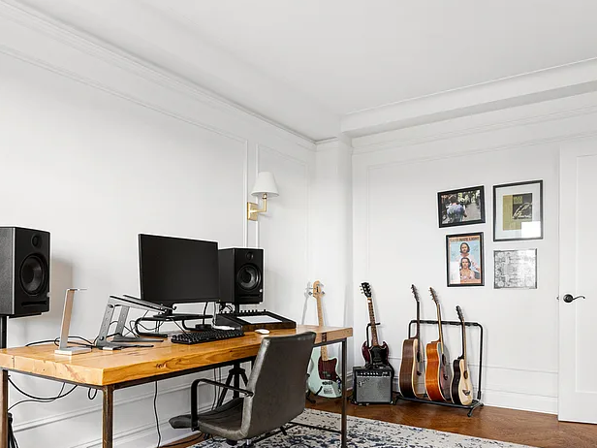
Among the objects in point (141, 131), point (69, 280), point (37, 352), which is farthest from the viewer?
point (141, 131)

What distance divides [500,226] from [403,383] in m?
1.67

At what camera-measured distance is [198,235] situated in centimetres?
383

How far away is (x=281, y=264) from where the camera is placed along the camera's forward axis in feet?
15.6

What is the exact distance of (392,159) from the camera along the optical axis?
5.28 m

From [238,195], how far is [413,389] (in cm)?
233

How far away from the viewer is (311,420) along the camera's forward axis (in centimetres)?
392

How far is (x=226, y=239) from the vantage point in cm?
412

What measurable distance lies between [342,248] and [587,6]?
107 inches

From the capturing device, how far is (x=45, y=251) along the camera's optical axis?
232cm

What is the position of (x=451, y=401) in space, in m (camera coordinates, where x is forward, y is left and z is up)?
(4.33, -1.35, -1.59)

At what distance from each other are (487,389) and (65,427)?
357cm

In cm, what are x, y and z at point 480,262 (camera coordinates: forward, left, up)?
(468, -167, -38)

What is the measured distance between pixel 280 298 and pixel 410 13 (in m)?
2.58

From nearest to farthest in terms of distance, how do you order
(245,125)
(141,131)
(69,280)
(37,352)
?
(37,352), (69,280), (141,131), (245,125)

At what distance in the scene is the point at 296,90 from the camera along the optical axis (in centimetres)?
447

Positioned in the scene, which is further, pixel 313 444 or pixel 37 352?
pixel 313 444

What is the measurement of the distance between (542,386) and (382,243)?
1967mm

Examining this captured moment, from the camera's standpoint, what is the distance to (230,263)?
3755 millimetres

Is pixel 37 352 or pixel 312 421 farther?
pixel 312 421

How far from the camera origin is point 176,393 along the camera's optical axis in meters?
3.44

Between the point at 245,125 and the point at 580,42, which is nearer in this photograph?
the point at 580,42

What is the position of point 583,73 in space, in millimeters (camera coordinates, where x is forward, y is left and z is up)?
(4105, -2180, 1123)
